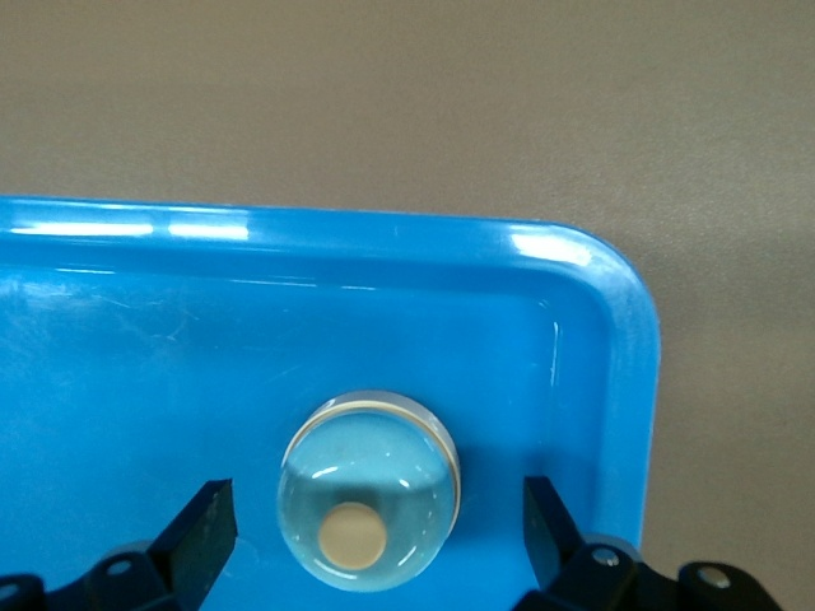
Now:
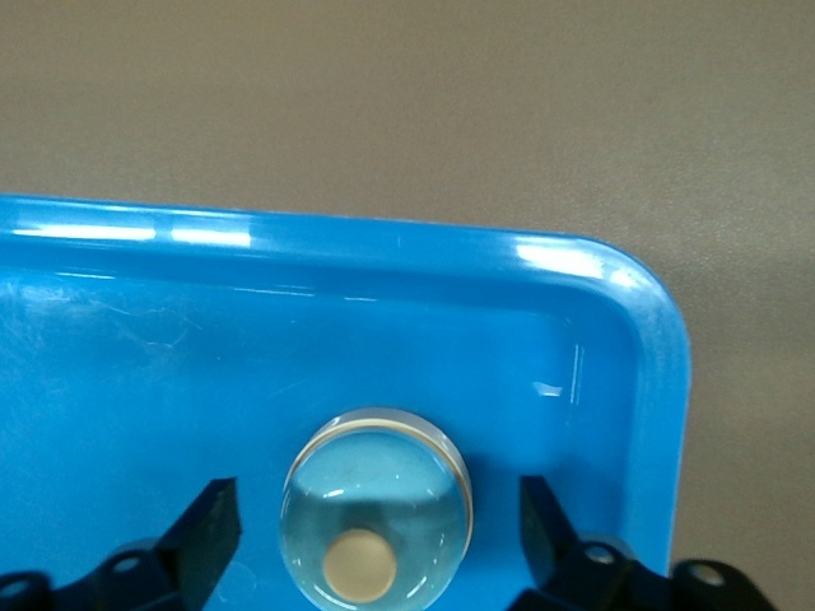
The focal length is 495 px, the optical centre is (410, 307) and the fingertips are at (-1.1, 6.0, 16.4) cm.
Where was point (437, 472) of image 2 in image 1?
[425, 450]
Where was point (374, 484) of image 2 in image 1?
[365, 461]
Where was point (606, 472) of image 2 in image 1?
[584, 450]
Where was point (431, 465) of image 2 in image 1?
[419, 443]
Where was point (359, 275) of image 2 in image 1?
[348, 265]
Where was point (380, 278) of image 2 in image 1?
[368, 267]
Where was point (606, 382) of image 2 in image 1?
[583, 362]
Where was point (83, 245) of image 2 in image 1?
[82, 242]
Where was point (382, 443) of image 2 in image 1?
[373, 423]
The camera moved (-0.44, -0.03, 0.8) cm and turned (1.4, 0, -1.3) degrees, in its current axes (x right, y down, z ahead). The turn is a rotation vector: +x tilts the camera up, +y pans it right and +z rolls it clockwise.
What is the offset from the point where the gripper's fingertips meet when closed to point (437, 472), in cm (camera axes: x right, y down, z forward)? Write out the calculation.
In image 1: (425, 450)
Lens distortion: small
Without the rotation = (425, 450) rotated by (-1.4, 0, 1.3) degrees = (422, 464)
Parallax in x = 422 - 437 = -15 px
Pixels from centre = 422 - 410 = 12 px
Depth = (focal length · move right - pixels from centre · move ahead) / parallax = (495 · (-0.44) - 12 · 0.8) / (-15) = (-217.8 - 9.6) / (-15) = -227.4 / (-15) = 15.2 cm
Right of the camera = (x - centre x) · depth / focal length = (437 - 410) · 15.2 / 495 = 0.8 cm
Down from the camera = (y - centre y) · depth / focal length = (472 - 307) · 15.2 / 495 = 5.1 cm
From the fingertips = (right, down, depth) - fingertips = (0.8, 5.1, 15.2) - (-1.1, 6.0, 16.4) = (1.9, -0.9, -1.2) cm
Between the fingers? yes
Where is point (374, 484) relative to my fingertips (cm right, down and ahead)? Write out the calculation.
In image 1: (365, 461)
Lens distortion: small
Without the rotation = (365, 461) rotated by (-1.4, 0, 1.3) degrees = (361, 473)
Parallax in x = 361 - 374 = -13 px
Pixels from centre = 361 - 410 = -49 px
Depth = (focal length · move right - pixels from centre · move ahead) / parallax = (495 · (-0.44) - (-49) · 0.8) / (-13) = (-217.8 - (-39.2)) / (-13) = -178.6 / (-13) = 13.7 cm
Right of the camera = (x - centre x) · depth / focal length = (374 - 410) · 13.7 / 495 = -1.0 cm
Down from the camera = (y - centre y) · depth / focal length = (484 - 307) · 13.7 / 495 = 4.9 cm
From the fingertips = (right, down, depth) - fingertips = (-1.0, 4.9, 13.7) - (-1.1, 6.0, 16.4) = (0.1, -1.1, -2.7) cm
Between the fingers? maybe
